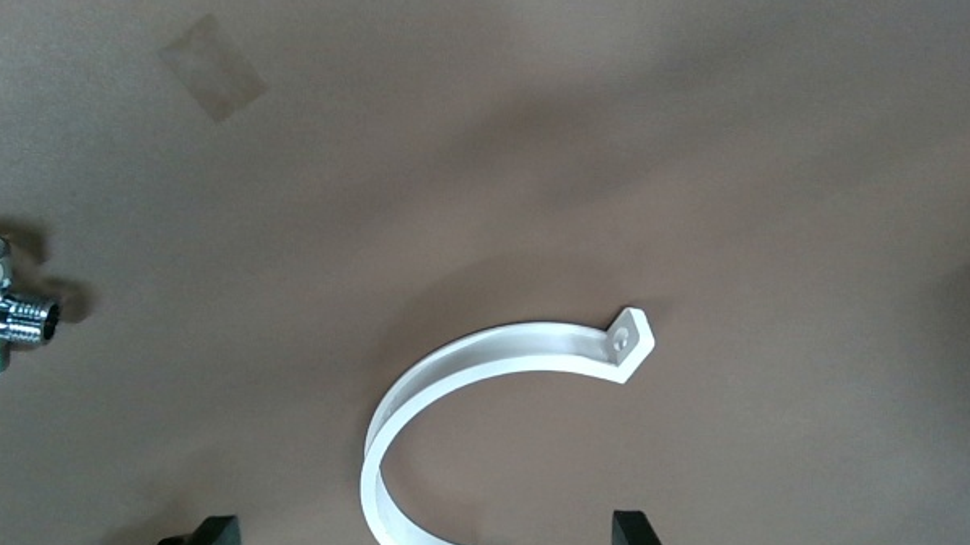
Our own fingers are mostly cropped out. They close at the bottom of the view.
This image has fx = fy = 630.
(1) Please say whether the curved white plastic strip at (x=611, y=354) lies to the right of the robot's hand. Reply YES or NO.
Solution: YES
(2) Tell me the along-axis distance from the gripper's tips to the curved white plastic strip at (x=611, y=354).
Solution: Still 0.111 meters.
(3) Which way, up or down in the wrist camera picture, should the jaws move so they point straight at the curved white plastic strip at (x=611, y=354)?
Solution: Nudge it up.
